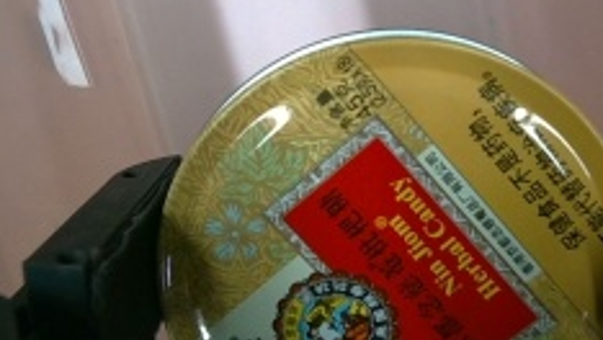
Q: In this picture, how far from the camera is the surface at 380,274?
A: approx. 7.2 centimetres
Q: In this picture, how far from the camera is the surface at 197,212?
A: approx. 7.4 centimetres
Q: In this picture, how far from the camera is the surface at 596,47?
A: approx. 21.9 centimetres
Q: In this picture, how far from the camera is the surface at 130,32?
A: approx. 22.1 centimetres
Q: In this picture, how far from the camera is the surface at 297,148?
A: approx. 7.0 centimetres
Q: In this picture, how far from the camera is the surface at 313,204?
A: approx. 7.1 centimetres
